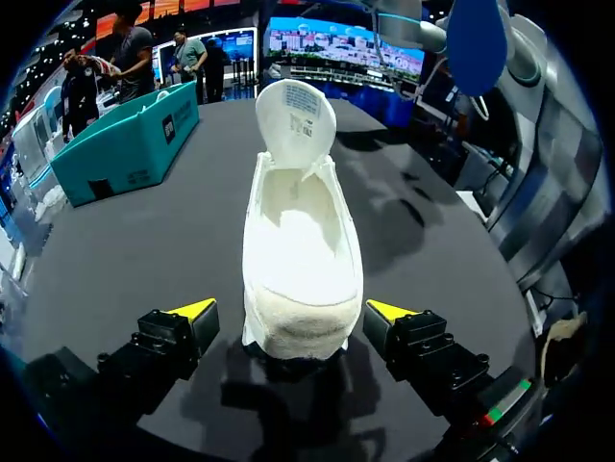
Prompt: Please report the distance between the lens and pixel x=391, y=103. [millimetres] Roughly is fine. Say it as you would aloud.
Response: Two thousand one hundred eighty-six millimetres.

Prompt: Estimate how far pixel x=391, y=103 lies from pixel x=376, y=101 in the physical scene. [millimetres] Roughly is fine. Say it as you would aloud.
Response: Two hundred fifty-one millimetres.

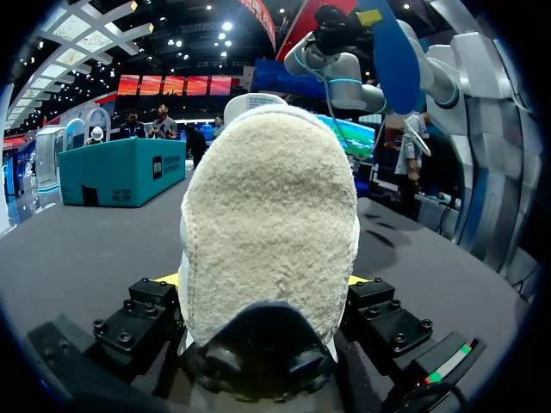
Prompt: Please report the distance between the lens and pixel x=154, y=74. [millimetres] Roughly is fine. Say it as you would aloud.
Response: Three thousand seven hundred ninety-three millimetres.

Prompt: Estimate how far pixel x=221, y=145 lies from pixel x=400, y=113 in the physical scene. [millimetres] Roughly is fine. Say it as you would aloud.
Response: Three hundred twenty millimetres.

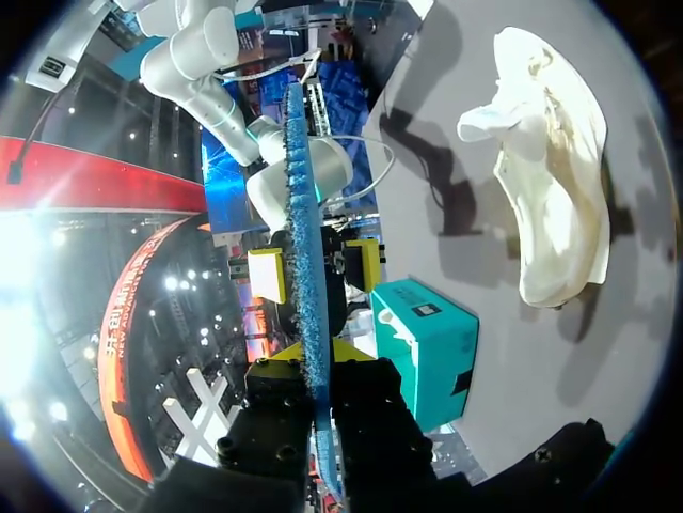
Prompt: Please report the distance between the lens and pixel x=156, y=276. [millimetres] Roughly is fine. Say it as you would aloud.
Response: Three thousand three hundred fifty-two millimetres.

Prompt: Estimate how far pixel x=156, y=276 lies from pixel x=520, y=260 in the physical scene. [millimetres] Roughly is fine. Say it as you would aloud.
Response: Four thousand eight hundred fifty-three millimetres.

